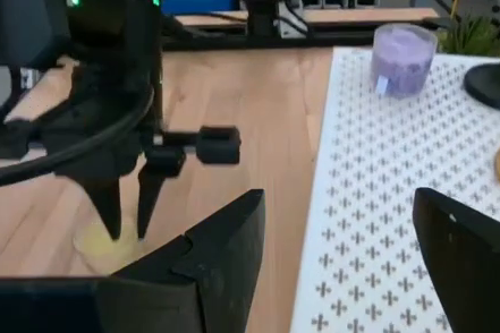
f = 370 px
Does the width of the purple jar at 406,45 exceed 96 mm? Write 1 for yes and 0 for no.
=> 0
